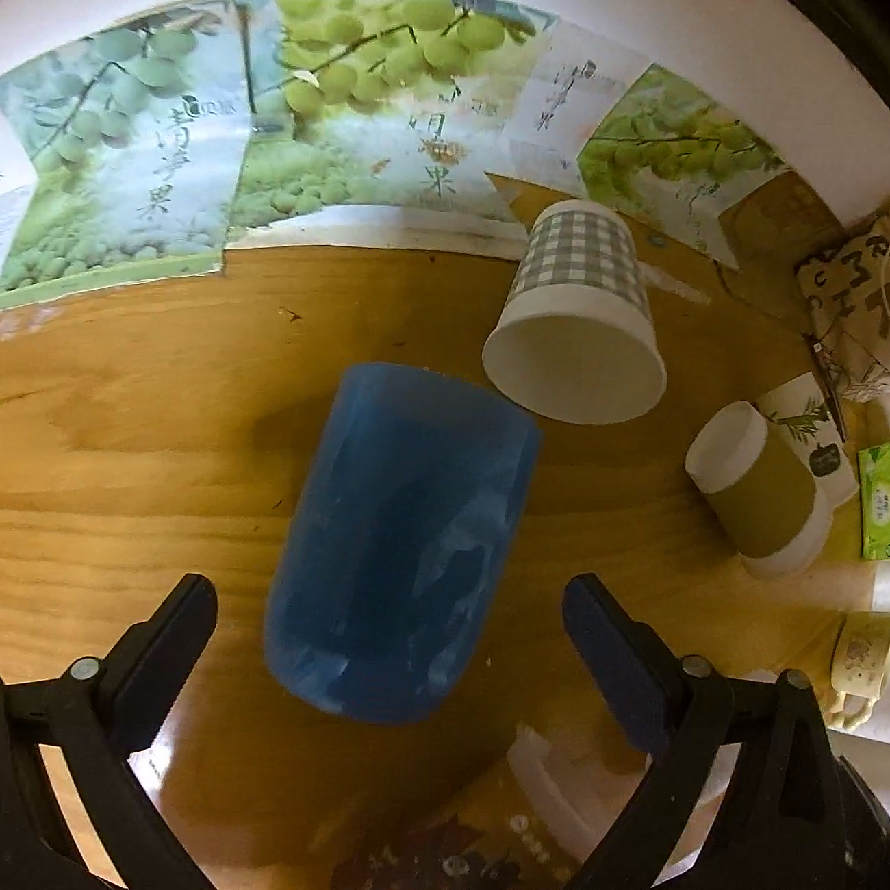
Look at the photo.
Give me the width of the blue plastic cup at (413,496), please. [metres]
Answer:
0.062 m
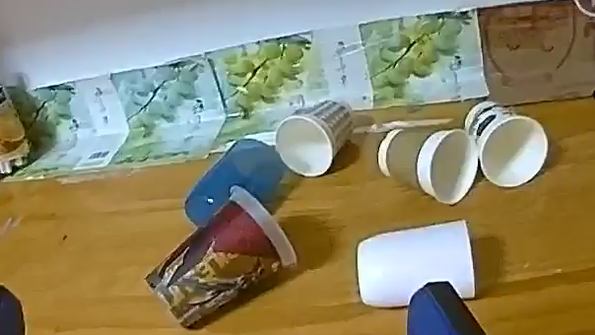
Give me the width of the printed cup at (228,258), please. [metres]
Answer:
0.067 m
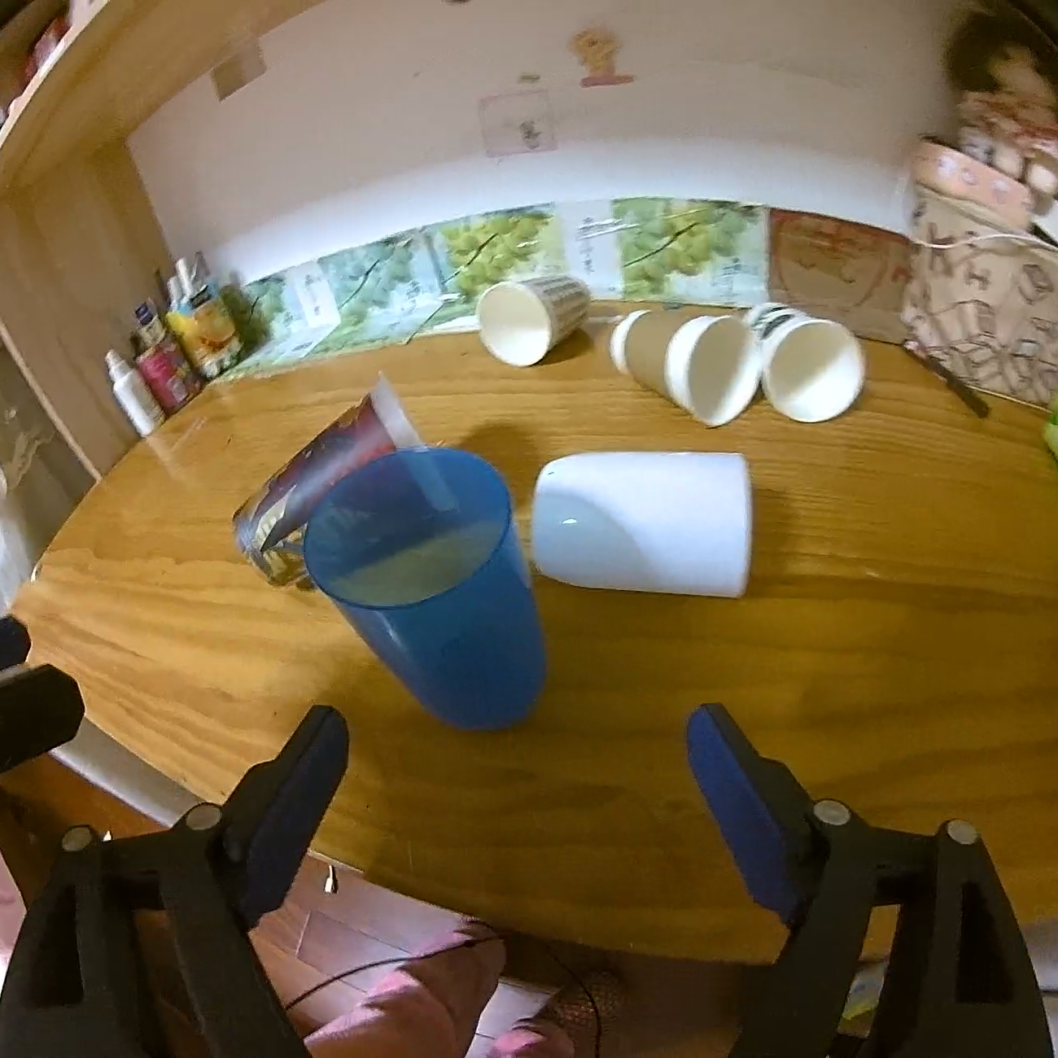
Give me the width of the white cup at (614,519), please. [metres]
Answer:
0.059 m
